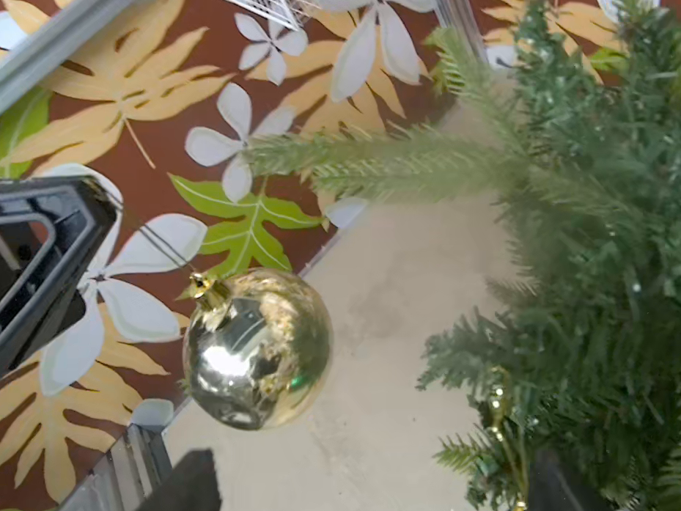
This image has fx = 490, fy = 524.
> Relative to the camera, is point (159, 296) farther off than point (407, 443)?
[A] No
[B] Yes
[B] Yes
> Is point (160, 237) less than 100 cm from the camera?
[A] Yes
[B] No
[A] Yes
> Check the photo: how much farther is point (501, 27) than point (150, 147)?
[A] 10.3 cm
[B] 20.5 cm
[A] 10.3 cm
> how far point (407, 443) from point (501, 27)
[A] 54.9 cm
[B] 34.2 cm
[A] 54.9 cm
